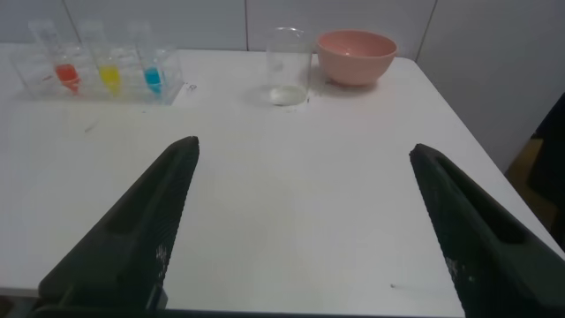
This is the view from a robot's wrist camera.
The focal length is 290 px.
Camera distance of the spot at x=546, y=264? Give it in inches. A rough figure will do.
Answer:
Close to 3 inches.
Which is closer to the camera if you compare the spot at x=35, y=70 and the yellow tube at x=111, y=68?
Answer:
Pretty sure it's the yellow tube at x=111, y=68.
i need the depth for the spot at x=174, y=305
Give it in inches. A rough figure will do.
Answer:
That's 10 inches.
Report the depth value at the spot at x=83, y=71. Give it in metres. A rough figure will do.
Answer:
I'd estimate 0.47 metres.
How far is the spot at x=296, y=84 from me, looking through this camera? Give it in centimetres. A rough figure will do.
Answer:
It's 48 centimetres away.
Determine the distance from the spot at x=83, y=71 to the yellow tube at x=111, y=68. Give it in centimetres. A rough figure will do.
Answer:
Around 6 centimetres.
